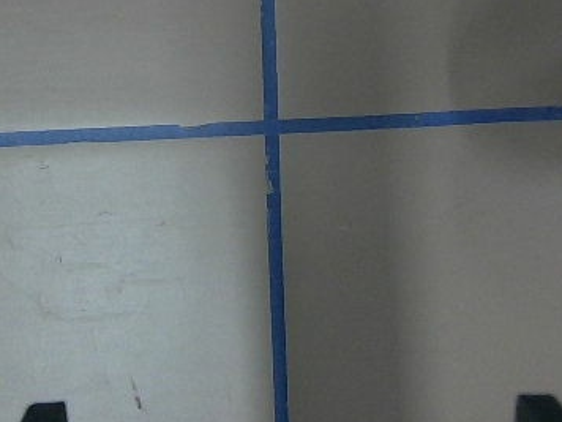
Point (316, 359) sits 54.3 centimeters from the camera.
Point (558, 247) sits 54.2 centimeters from the camera.
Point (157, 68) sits 48.5 centimeters from the camera.
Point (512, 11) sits 49.8 centimeters from the camera.
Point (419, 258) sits 53.3 centimeters from the camera.
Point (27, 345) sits 51.7 centimeters from the camera.
